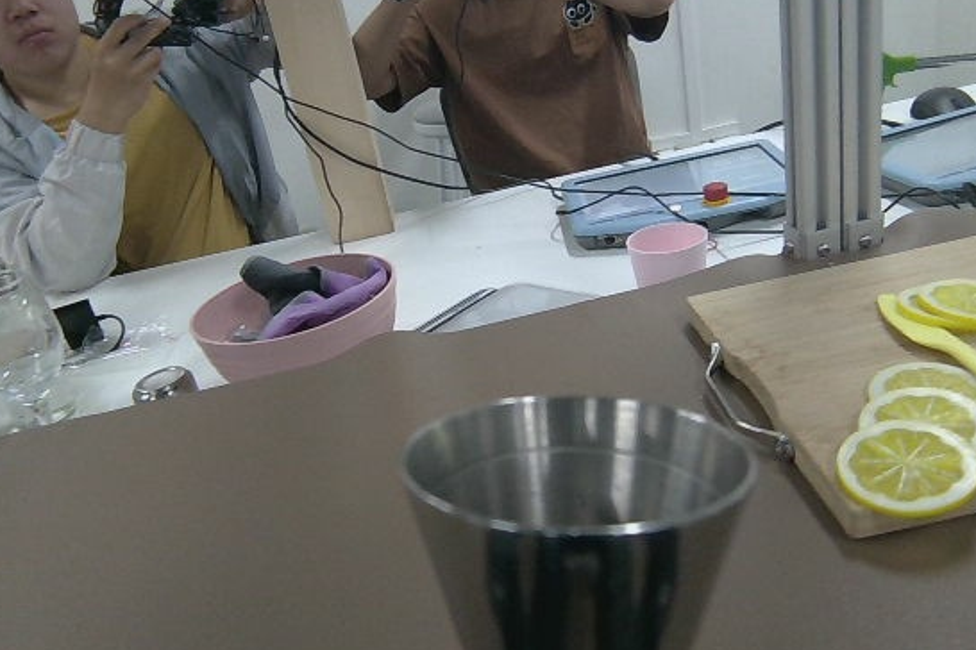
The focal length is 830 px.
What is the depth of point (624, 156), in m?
1.567
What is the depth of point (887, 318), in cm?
49.9
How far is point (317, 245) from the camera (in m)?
1.224
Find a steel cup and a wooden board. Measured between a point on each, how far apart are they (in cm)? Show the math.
Steel cup: pixel (580, 558), depth ≈ 13.7 cm
Wooden board: pixel (787, 354), depth ≈ 49.1 cm
Offset across the image ≈ 15.5 cm
Depth offset = 49.1 − 13.7 = 35.4 cm
Total distance = √(offset across the image² + depth offset²) = √(15.5² + 35.4²) = 38.6 cm
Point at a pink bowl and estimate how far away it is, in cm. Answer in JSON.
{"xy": [295, 327], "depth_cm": 73.4}
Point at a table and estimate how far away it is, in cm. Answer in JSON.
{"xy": [165, 538], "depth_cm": 46.9}
